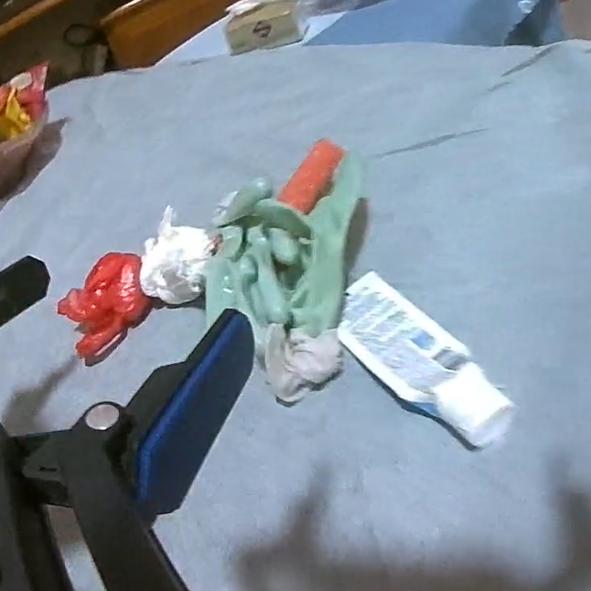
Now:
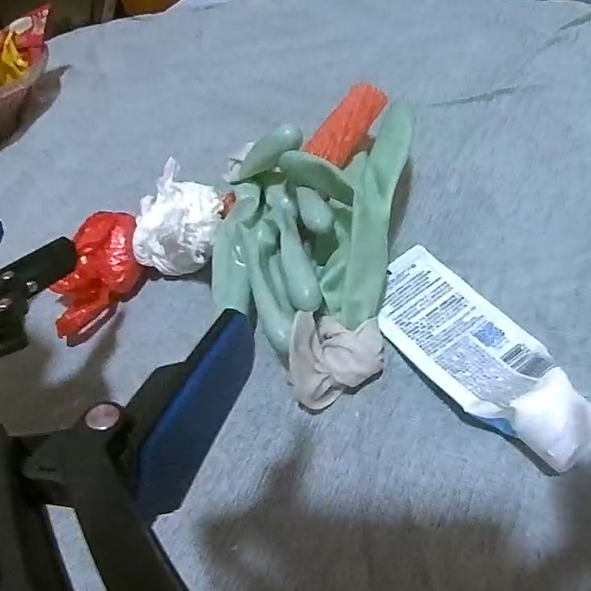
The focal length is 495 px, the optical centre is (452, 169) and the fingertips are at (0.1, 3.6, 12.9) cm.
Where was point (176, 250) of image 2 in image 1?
[176, 282]
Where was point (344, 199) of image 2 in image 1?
[308, 236]
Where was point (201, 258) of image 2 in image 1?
[197, 288]
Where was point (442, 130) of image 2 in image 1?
[394, 174]
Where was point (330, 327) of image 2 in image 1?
[297, 336]
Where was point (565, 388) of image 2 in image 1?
[478, 378]
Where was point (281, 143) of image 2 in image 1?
[256, 193]
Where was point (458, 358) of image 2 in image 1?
[399, 358]
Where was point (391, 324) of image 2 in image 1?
[348, 334]
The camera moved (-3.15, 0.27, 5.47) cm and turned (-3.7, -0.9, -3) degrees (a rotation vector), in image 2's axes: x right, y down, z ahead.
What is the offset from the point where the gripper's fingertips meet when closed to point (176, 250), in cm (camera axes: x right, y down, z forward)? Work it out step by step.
In image 1: (176, 282)
Lens distortion: too large to triangulate
Estimated depth ≈ 23.8 cm
Right of the camera ≈ -15.1 cm
Down from the camera ≈ 4.4 cm
Offset = (right, down, depth) - fingertips = (-15.1, 4.4, 23.8) - (0.1, 3.6, 12.9) = (-15.2, 0.8, 10.9) cm
Between the fingers? no
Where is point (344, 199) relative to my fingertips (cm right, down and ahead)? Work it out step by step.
In image 1: (308, 236)
Lens distortion: too large to triangulate
Estimated depth ≈ 21.4 cm
Right of the camera = (x - centre x) · depth / focal length = (344 - 452) · 21.4 / 495 = -4.7 cm
Down from the camera = (y - centre y) · depth / focal length = (199 - 169) · 21.4 / 495 = 1.3 cm
Offset = (right, down, depth) - fingertips = (-4.7, 1.3, 21.4) - (0.1, 3.6, 12.9) = (-4.8, -2.3, 8.5) cm
Between the fingers? no
